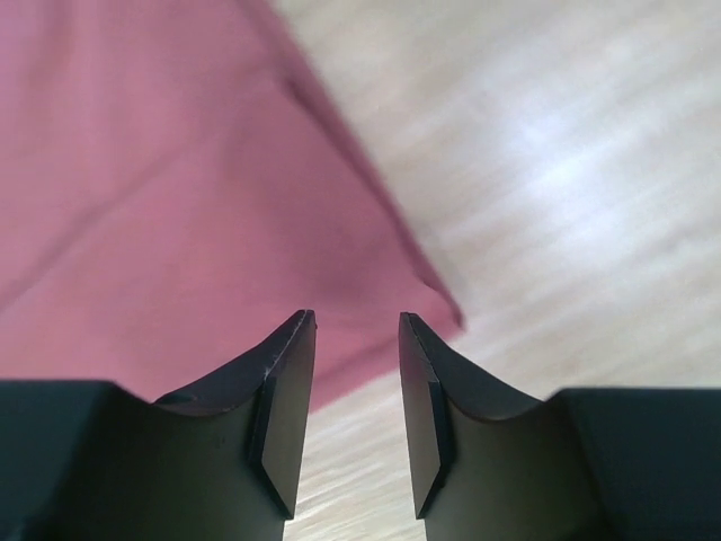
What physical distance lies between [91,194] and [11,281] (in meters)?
0.079

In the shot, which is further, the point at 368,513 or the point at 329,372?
the point at 368,513

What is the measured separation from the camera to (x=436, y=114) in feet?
0.662

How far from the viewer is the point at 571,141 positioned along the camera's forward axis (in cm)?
19.7

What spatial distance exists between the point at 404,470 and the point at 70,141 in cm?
25.7

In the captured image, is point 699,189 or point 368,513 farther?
point 368,513

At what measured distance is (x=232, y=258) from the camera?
23.4 centimetres

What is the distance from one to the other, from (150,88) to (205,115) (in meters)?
0.031

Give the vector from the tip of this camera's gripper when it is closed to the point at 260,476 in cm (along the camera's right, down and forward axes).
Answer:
(-1.5, 1.8, -7.4)

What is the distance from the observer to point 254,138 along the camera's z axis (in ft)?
0.708

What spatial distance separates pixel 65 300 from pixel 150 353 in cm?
5.8

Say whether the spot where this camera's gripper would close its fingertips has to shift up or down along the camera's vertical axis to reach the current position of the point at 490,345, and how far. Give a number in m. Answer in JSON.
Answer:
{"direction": "down", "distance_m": 0.021}

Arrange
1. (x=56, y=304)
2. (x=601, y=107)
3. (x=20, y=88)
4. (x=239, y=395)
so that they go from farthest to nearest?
(x=56, y=304) > (x=20, y=88) > (x=601, y=107) > (x=239, y=395)

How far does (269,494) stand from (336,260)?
0.495 feet

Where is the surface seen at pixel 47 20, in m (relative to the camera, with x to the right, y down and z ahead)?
(-0.154, -0.122, 0.214)

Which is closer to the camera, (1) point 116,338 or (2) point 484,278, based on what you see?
(2) point 484,278

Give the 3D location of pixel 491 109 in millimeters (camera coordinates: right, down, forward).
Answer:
(58, -72, 198)

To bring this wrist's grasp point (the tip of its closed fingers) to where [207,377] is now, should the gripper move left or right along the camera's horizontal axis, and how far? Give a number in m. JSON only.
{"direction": "left", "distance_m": 0.029}

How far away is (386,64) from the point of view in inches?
7.84

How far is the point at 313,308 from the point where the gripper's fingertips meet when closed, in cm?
8.9

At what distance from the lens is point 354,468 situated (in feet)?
0.852

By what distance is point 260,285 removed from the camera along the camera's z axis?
9.30 inches

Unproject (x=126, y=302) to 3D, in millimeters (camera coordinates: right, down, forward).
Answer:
(-134, 19, 250)

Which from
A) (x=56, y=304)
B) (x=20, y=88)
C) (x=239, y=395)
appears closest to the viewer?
(x=239, y=395)

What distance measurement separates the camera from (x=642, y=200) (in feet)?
0.656

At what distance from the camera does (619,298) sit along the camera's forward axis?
0.213 metres

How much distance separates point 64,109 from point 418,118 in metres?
0.181
